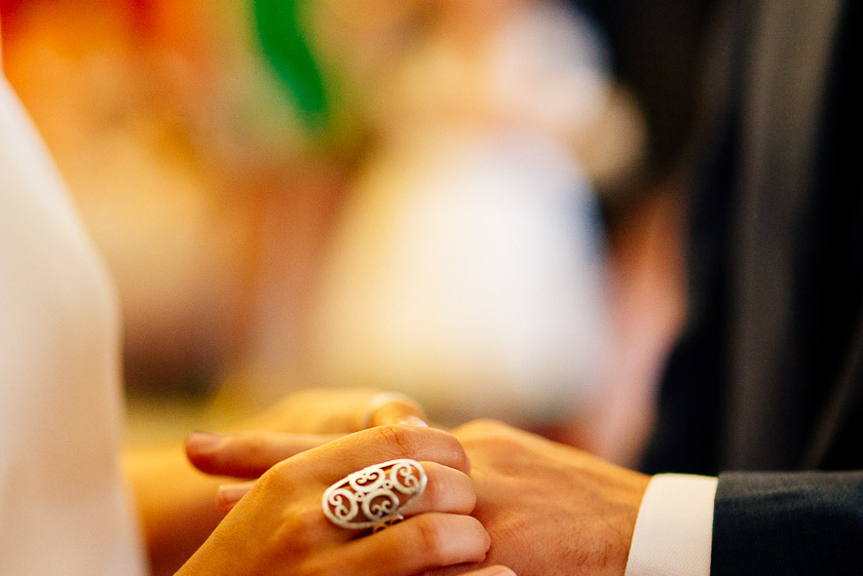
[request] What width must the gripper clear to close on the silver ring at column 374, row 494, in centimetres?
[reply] 1.9cm.
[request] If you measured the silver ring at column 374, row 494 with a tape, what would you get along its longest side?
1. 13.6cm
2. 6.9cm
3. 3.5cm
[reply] 3
